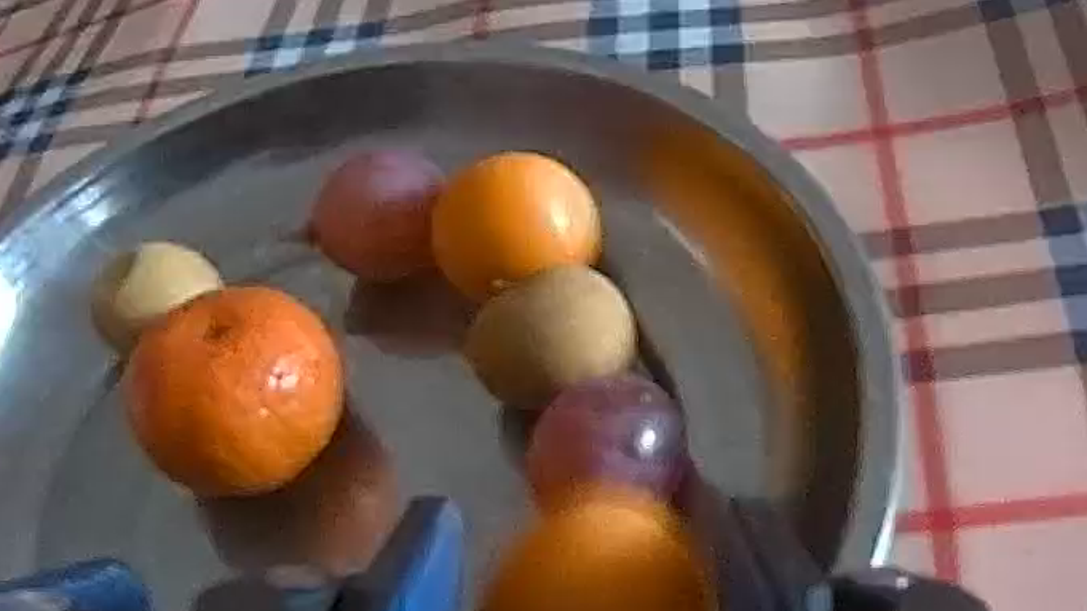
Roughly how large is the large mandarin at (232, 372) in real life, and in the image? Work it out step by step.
Real size ≈ 4.1 cm
Edges: (210, 290), (265, 495)
Apparent size = √((265 − 210)² + (495 − 290)²) = 212 px
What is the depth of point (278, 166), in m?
0.279
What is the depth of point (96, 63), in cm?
35.1
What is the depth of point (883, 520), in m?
0.170
